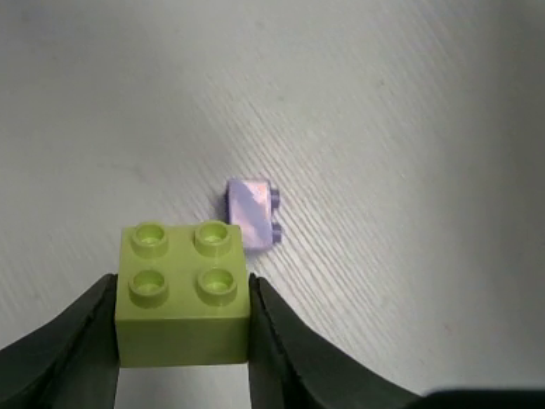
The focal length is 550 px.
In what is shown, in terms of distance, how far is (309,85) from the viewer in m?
0.293

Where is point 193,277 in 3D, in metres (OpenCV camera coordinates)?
(-0.020, 0.018, 0.134)

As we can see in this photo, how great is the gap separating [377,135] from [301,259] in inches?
2.99

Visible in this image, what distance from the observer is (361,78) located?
0.298m

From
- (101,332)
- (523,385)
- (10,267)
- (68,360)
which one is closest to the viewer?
(68,360)

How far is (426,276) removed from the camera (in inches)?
11.27

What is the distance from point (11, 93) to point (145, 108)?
0.225ft

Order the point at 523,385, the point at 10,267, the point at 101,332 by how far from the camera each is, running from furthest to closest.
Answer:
the point at 523,385
the point at 10,267
the point at 101,332

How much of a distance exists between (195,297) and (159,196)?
0.494 ft

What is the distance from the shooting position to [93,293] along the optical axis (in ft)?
0.406

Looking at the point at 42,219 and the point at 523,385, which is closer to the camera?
the point at 42,219

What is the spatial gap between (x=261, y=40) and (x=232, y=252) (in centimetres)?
18.1

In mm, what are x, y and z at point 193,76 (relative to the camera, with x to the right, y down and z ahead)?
(-41, -66, 285)

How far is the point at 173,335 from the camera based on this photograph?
127mm

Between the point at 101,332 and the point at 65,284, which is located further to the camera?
the point at 65,284

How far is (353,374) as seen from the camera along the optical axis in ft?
0.276

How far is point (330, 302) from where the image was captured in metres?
0.277

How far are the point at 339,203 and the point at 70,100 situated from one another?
0.146 meters

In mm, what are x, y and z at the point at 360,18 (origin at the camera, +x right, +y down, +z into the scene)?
(46, -98, 303)

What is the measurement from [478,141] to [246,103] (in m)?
0.123

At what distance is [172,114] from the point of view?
280 millimetres

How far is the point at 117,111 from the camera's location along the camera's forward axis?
0.906 ft

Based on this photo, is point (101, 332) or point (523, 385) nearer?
point (101, 332)
